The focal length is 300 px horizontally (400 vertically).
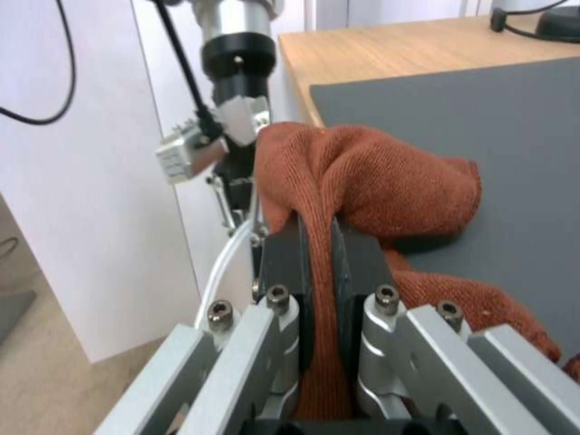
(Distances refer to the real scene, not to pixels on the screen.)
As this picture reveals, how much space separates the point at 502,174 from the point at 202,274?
0.894 metres

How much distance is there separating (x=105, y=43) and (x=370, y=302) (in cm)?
83.1

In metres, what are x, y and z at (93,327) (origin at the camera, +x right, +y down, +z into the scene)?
(-0.663, 0.274, 0.980)

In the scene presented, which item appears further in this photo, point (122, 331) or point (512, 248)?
point (122, 331)

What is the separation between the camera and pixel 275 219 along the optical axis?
5.49 inches

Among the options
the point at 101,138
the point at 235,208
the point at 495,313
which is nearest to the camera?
the point at 495,313

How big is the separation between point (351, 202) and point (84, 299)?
1076mm

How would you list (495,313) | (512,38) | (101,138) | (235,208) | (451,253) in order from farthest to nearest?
1. (101,138)
2. (512,38)
3. (235,208)
4. (451,253)
5. (495,313)

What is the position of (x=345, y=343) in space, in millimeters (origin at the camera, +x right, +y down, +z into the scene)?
(18, 31, 97)

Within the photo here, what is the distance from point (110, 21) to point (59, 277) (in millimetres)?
595

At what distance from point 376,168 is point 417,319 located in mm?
74

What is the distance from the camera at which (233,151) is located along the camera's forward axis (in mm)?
284

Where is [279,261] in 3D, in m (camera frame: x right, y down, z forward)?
(-0.004, 0.012, 0.105)

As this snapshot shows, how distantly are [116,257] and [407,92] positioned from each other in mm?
899

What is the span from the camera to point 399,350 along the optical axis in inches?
3.13

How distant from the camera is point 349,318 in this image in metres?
0.093

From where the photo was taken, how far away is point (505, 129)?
278 mm

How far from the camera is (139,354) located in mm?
1032

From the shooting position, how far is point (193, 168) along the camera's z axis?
24.2 cm

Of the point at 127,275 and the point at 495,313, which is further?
the point at 127,275

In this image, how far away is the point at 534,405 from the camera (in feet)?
0.208

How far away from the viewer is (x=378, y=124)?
296mm

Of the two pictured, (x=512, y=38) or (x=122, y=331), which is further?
(x=122, y=331)
